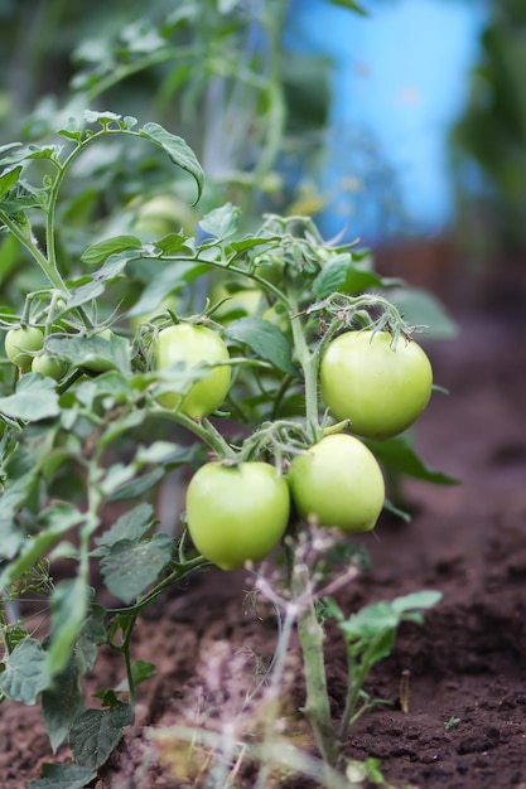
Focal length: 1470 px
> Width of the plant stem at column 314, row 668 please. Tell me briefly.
10 mm wide.
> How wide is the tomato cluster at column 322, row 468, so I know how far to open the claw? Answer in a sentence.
It measures about 155 mm.
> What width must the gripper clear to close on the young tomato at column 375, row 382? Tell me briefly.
About 62 mm across.
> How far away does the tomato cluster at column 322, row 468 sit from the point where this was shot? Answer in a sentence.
That's 756 mm.
